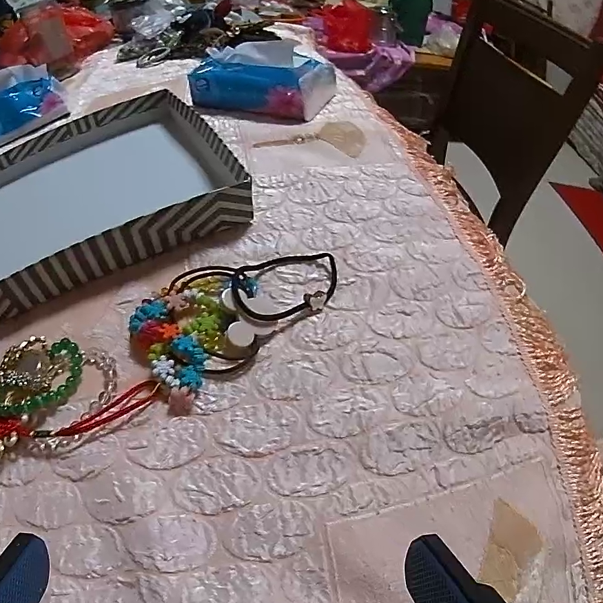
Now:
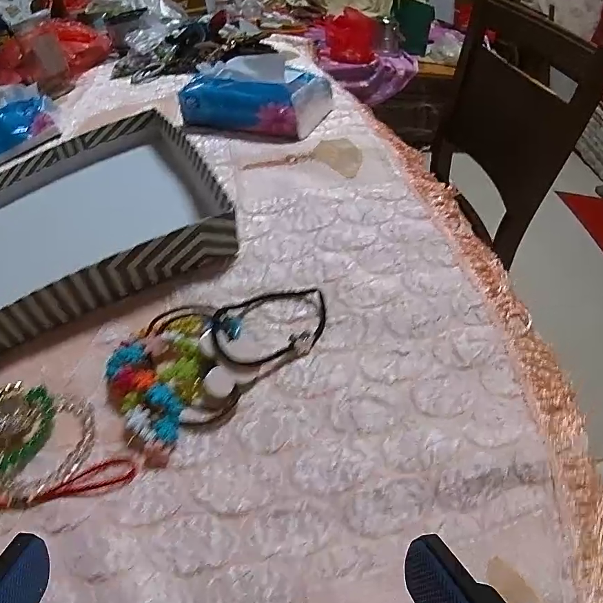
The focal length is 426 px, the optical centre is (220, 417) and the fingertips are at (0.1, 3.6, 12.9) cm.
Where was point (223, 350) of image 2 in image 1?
[244, 305]
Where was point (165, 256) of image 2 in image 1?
[184, 222]
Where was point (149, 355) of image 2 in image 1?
[172, 311]
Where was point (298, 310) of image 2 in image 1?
[310, 273]
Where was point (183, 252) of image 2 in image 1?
[201, 218]
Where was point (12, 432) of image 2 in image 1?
[33, 386]
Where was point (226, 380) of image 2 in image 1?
[246, 332]
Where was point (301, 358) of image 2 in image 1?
[314, 315]
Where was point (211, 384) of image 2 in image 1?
[232, 335]
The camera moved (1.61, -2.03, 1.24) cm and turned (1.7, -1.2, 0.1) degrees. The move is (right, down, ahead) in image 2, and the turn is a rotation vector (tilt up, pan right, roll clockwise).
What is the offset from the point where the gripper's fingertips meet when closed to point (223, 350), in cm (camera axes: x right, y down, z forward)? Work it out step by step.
In image 1: (244, 305)
Lens distortion: small
With the camera's turn undone = (244, 305) rotated by (-1.7, 1.2, -0.1) degrees = (253, 318)
Parallax in y = 318 - 350 = -32 px
Pixels from centre = 318 - 417 = -99 px
Depth = (focal length * move down - pixels from centre * move ahead) / parallax = (426 * (-2.03) - (-99) * 1.24) / (-32) = (-864.78 - (-122.76)) / (-32) = -742.02 / (-32) = 23.2 cm
Right of the camera = (x - centre x) * depth / focal length = (223 - 220) * 23.2 / 426 = 0.2 cm
Down from the camera = (y - centre y) * depth / focal length = (350 - 417) * 23.2 / 426 = -3.6 cm
Offset = (right, down, depth) - fingertips = (0.2, -3.6, 23.2) - (0.1, 3.6, 12.9) = (0.1, -7.2, 10.3) cm
Between the fingers? no
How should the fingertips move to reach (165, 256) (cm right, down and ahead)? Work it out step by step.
In image 1: (184, 222)
Lens distortion: noticeable, but triangulation still works here
With the camera's turn undone = (184, 222) rotated by (-1.7, 1.2, -0.1) degrees = (193, 237)
Parallax in x = 193 - 165 = 28 px
Pixels from centre = 193 - 220 = -27 px
Depth = (focal length * move right - pixels from centre * move ahead) / parallax = (426 * 1.61 - (-27) * 1.24) / 28 = (685.86 - (-33.48)) / 28 = 719.34 / 28 = 25.7 cm
Right of the camera: about -3.5 cm
Down from the camera: about -10.3 cm
Offset = (right, down, depth) - fingertips = (-3.5, -10.3, 25.7) - (0.1, 3.6, 12.9) = (-3.6, -13.9, 12.8) cm
Between the fingers? no
